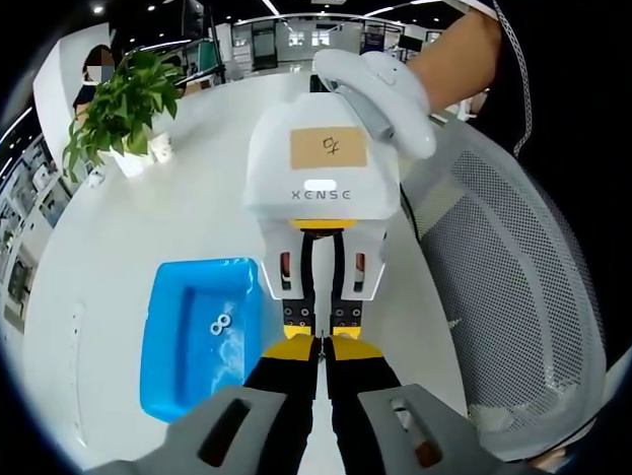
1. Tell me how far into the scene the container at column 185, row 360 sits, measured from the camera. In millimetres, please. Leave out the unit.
174
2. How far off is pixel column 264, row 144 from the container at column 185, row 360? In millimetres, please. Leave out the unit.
234
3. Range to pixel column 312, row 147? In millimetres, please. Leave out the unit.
68
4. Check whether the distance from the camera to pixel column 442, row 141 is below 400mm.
Yes
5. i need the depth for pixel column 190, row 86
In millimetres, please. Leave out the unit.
1893
